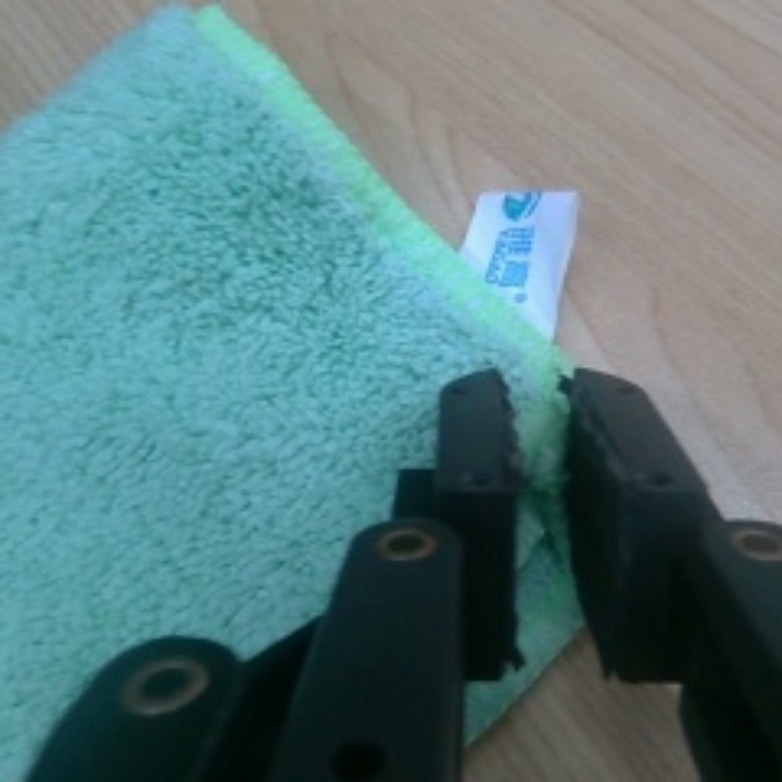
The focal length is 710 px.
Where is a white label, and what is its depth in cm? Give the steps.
Position in the image: (522, 246)
Opposite edges: (465, 245), (567, 266)
Span in pixels = sqrt((567 - 465)^2 + (266 - 245)^2) = 104 px
Real span: about 1.6 cm
Depth = focal length * real span / span in pixels = 710 * 1.6 / 104 = 10.9 cm
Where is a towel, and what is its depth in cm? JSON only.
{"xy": [112, 408], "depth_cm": 9.3}
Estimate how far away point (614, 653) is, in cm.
7.5
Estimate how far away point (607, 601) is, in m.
0.08
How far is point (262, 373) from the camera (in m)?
0.09
